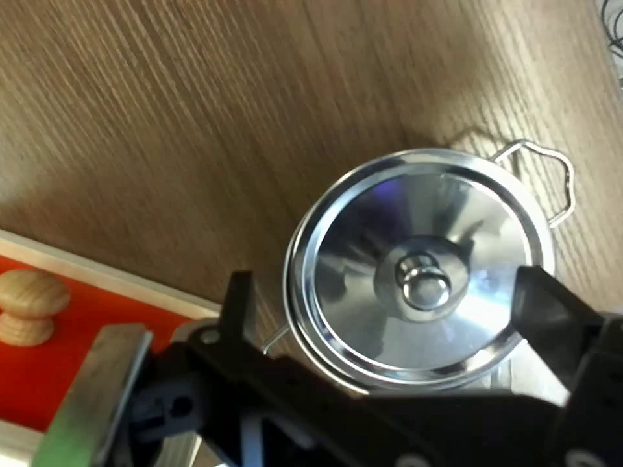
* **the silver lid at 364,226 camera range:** 0.186m.
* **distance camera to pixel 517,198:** 0.181m.
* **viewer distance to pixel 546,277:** 0.153m.
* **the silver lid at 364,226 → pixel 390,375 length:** 0.064m.
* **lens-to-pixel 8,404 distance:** 0.142m.
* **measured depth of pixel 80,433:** 0.084m.
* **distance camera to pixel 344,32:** 0.194m.
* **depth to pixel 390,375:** 0.198m.
